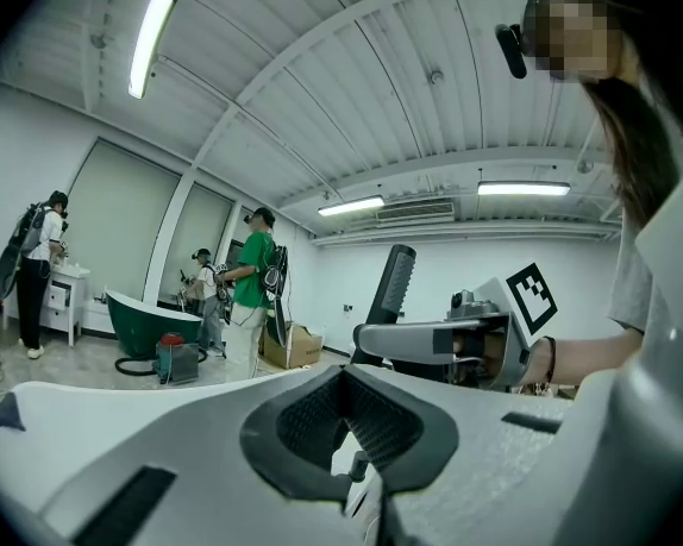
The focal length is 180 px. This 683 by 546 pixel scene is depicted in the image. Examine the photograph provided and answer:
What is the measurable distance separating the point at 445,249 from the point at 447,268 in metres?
0.370

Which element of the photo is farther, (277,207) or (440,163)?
(277,207)

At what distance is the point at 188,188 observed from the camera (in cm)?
217.8

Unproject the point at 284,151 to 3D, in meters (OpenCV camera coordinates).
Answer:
(-0.761, -1.661, 2.123)

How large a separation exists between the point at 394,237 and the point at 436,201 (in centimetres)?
122.0

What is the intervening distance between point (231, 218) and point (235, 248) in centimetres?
54.7

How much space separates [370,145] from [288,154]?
1.111 m

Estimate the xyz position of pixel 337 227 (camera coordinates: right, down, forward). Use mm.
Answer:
(-97, -1081, 4205)

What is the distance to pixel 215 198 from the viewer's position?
2.670 metres

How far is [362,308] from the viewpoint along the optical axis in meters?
3.658

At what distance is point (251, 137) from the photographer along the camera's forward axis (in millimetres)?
1860

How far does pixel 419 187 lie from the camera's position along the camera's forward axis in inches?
96.45

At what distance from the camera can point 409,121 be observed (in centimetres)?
147.2

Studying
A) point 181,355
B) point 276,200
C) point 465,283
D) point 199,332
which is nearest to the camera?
point 181,355

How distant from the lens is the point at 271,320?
4.367 ft

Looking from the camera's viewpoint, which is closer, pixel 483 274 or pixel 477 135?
pixel 477 135

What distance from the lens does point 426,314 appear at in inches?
117.80

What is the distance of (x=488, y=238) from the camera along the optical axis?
262.2 cm

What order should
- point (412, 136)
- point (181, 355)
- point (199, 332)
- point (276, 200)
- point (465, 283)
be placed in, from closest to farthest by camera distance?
1. point (181, 355)
2. point (412, 136)
3. point (199, 332)
4. point (465, 283)
5. point (276, 200)

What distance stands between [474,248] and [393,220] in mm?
1564

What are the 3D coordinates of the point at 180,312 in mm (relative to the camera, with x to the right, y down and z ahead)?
(-2332, 558, 2034)

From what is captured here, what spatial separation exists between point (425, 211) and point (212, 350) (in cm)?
395.4

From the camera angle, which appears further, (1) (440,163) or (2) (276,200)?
(2) (276,200)
